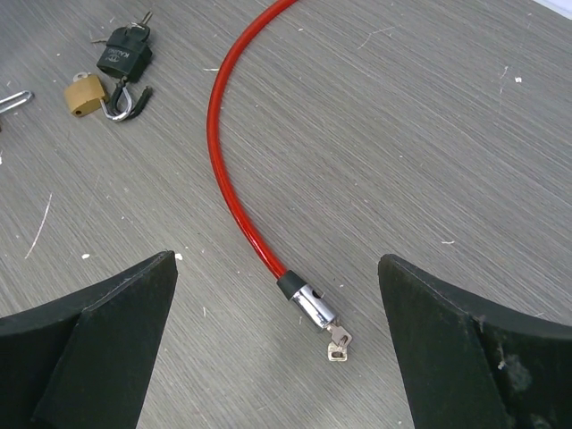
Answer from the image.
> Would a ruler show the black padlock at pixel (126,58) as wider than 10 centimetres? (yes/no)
No
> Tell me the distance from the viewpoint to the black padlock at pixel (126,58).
Roughly 17.0 inches.
